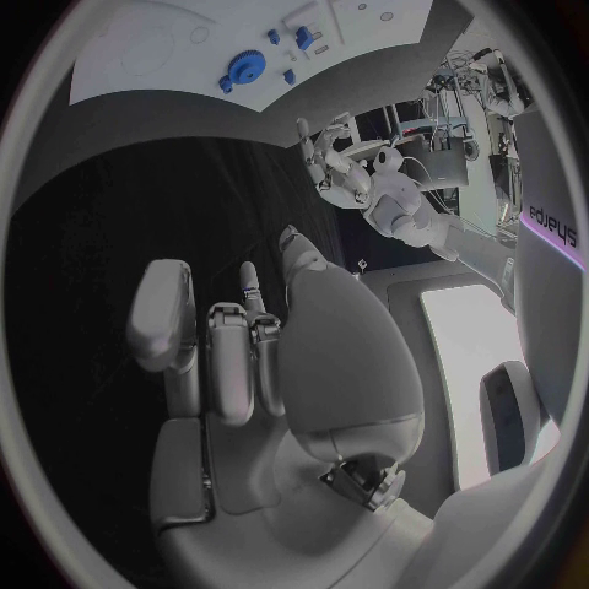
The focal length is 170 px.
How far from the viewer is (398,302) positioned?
1.94 m

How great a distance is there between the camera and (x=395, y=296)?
6.693 feet

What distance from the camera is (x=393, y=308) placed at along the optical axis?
1904mm

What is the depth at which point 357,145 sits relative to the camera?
4.256ft

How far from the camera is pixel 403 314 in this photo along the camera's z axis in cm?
176.3

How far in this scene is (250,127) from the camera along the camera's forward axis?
370 mm
